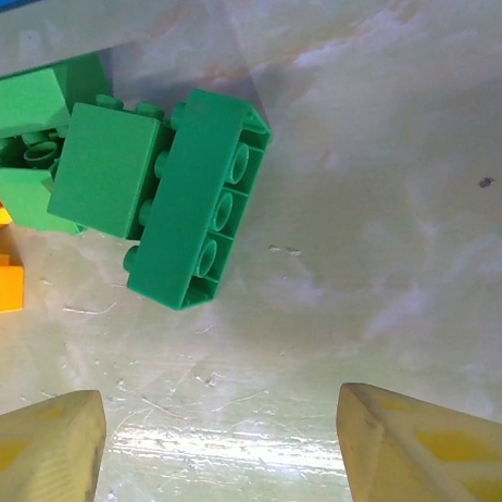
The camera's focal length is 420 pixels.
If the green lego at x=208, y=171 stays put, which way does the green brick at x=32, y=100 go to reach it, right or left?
right
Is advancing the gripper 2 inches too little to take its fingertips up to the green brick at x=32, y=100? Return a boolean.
true
